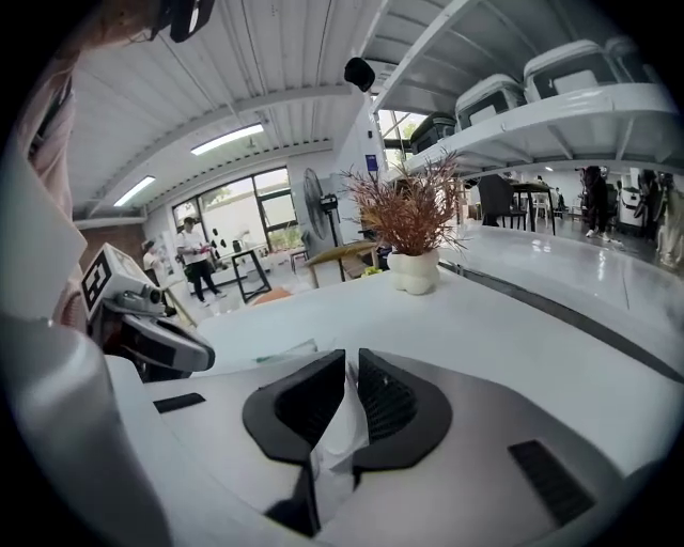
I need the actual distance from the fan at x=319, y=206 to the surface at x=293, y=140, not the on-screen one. 2.88 m
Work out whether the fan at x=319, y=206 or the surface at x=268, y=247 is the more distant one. the surface at x=268, y=247
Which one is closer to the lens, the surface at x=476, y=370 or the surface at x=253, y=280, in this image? the surface at x=476, y=370
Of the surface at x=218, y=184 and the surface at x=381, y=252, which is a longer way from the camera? the surface at x=218, y=184
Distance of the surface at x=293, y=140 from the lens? 2.94 m
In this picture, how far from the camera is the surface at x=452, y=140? 0.35 m
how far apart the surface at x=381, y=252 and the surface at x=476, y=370 1.36 m
